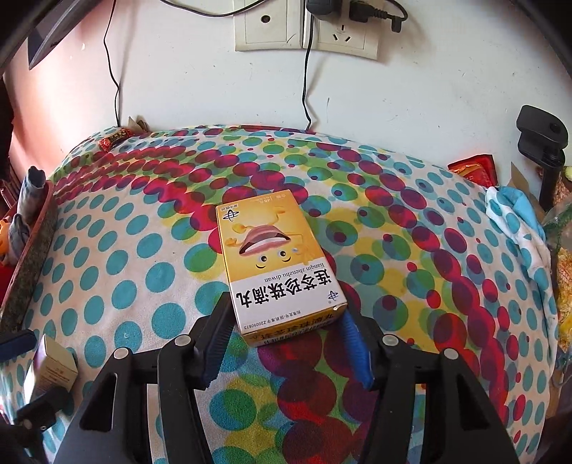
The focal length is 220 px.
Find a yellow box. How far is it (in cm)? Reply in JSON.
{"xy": [286, 292], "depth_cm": 9.9}
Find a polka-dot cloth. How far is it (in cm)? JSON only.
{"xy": [134, 266], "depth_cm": 13.9}
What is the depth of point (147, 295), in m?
0.126
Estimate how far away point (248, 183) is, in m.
0.197
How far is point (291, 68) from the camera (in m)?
0.203
